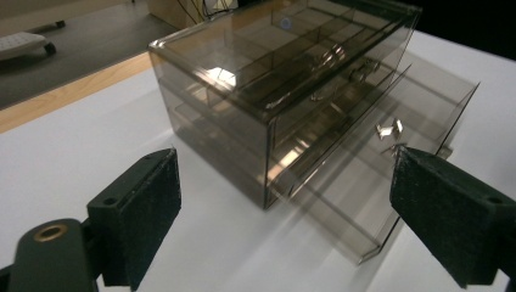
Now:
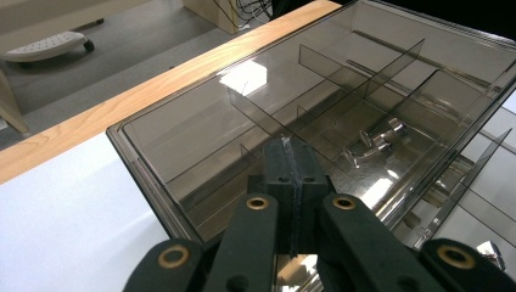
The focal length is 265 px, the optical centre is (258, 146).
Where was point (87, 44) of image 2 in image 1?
[48, 46]
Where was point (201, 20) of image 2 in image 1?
[168, 26]
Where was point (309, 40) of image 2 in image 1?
[277, 9]
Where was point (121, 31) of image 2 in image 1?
[84, 35]
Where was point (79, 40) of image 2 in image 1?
[40, 42]
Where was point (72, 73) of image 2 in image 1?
[32, 75]
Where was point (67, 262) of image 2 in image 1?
[98, 168]
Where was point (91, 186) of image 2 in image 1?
[108, 121]
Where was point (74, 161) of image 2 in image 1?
[89, 106]
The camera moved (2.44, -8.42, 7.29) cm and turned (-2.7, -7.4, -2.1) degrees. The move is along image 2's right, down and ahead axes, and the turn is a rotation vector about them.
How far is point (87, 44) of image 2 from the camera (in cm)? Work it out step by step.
Same point in image 1: (48, 46)
Lens distortion: small
With the camera's turn undone = (48, 46) rotated by (2.7, 7.4, 2.1) degrees = (99, 34)
Disparity in x = 99 - 87 = 12 px
Pixels from centre = 99 - 258 = -159 px
Depth = (focal length * move right - pixels from centre * move ahead) / disparity = (265 * 2.44 - (-159) * 7.29) / 12 = (646.6 - (-1159.11)) / 12 = 1805.71 / 12 = 150.5 cm
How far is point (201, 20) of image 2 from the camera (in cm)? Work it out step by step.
Same point in image 1: (168, 26)
Lens distortion: small
With the camera's turn undone = (168, 26) rotated by (2.7, 7.4, 2.1) degrees = (208, 12)
Disparity in y = 12 - 20 = -8 px, too small to triangulate
Depth by eye ~ 169.2 cm
